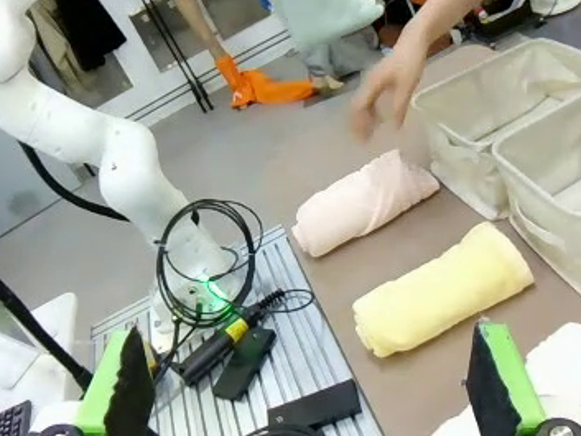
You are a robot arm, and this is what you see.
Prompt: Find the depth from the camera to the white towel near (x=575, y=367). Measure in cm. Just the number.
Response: 52

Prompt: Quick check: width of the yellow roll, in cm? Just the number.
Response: 8

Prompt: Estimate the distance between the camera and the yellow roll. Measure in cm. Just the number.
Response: 69

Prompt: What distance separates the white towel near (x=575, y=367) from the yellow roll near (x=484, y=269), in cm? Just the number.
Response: 19

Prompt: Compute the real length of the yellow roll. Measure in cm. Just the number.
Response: 21

